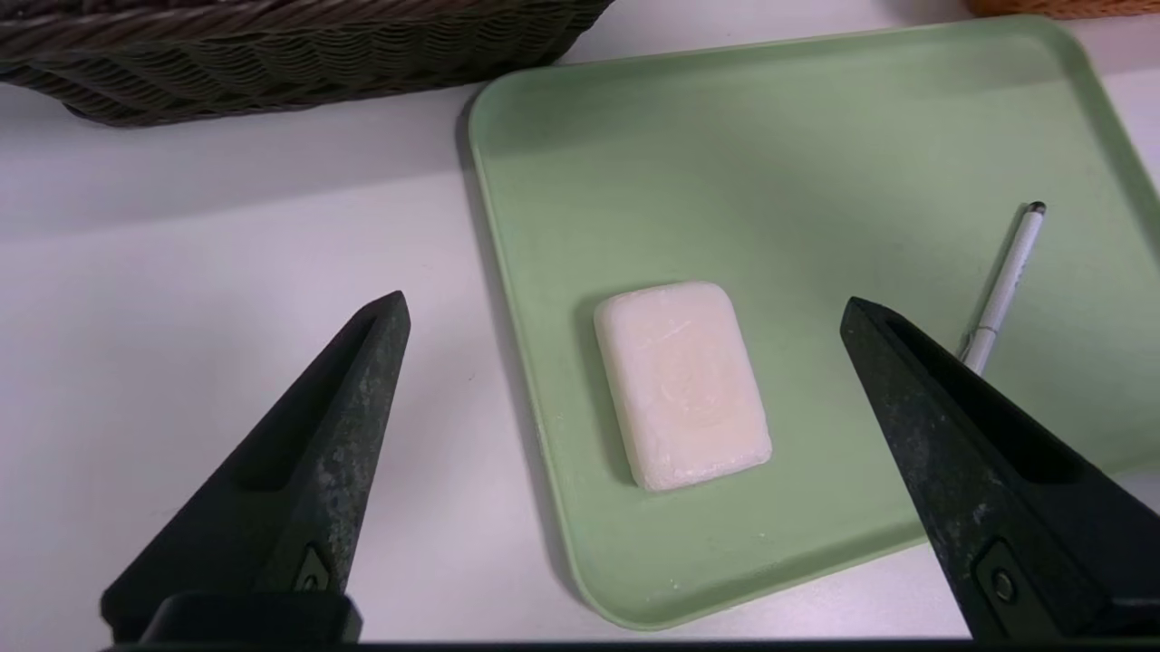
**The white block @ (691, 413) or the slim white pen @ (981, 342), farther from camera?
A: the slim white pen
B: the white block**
A

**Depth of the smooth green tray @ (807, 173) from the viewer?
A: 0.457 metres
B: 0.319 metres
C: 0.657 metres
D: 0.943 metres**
B

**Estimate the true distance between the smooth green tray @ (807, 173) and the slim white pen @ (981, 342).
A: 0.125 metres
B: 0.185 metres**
A

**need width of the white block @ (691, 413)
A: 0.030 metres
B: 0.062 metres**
B

